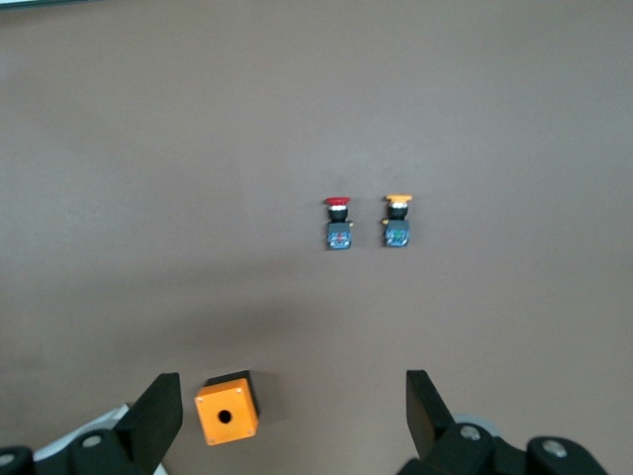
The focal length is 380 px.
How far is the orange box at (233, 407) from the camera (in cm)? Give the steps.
Actual size ≈ 8.3 cm
Edge pixels: (199, 415), (255, 402)
Size in the image = √((255 − 199)² + (415 − 402)²) = 57 px
Depth = focal length × actual size / size in the image = 380 × 8.3 / 57 = 55.3 cm
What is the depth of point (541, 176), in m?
0.59
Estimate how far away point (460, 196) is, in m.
0.59
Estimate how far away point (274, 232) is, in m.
0.60
